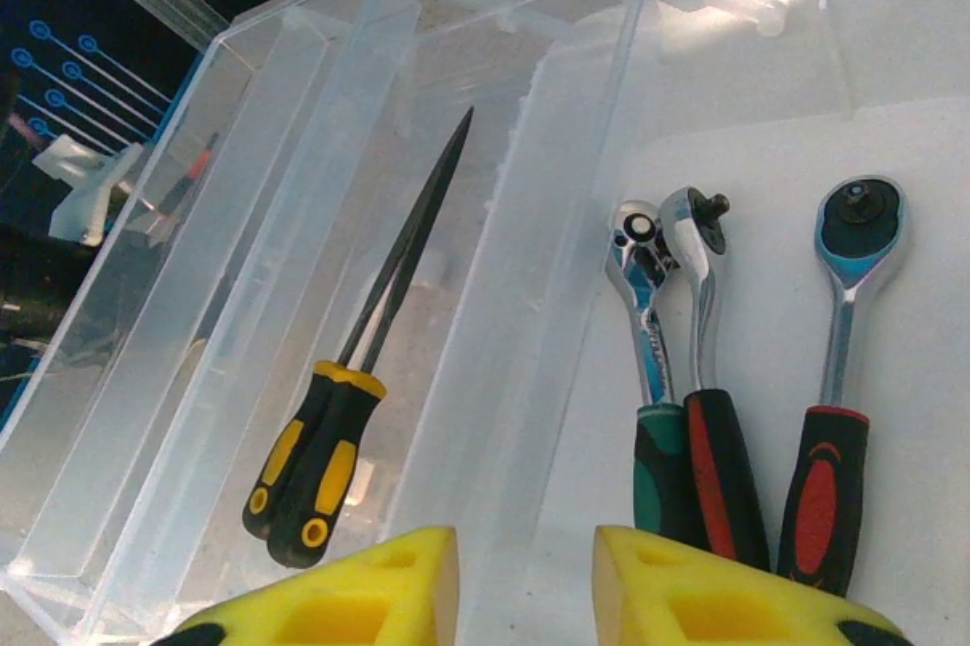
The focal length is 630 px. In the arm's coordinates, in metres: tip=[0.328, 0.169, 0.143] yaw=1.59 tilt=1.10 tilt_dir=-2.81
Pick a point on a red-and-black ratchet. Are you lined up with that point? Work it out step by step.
Red-and-black ratchet: at (863, 218)
Where the gripper would land if it went straight down: (750, 630)
Offset right in the picture ≈ 0.064 m
Offset up in the picture ≈ 0.118 m
Picture right, in the arm's axes = (cos(yaw), sin(yaw)) = (cos(1.59), sin(1.59)) = (-0.019, 1.000)
Picture up, in the arm's axes = (-sin(yaw), cos(yaw)) = (-1.000, -0.019)
Move = offset right × picture right + offset up × picture up = 0.064 × (-0.019, 1.000) + 0.118 × (-1.000, -0.019) = (-0.119, 0.062) m
Goal = tip + move = (0.328, 0.169) + (-0.119, 0.062) = (0.209, 0.231) m
Length of the move = √((-0.119)² + 0.062²) = 0.134 m
Lined up (within 0.02 m)? 0.134 ≥ 0.02, so no
